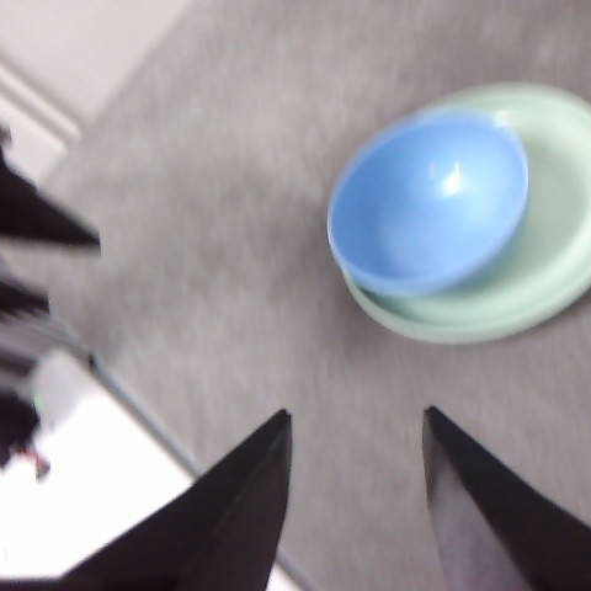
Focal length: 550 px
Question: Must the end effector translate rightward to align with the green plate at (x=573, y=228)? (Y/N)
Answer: Y

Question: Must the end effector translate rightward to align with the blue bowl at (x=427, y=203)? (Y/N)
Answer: Y

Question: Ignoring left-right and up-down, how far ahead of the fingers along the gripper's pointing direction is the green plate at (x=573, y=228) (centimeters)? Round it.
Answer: approximately 25 centimeters

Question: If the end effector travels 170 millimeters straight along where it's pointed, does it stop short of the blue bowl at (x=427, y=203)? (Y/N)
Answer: Y

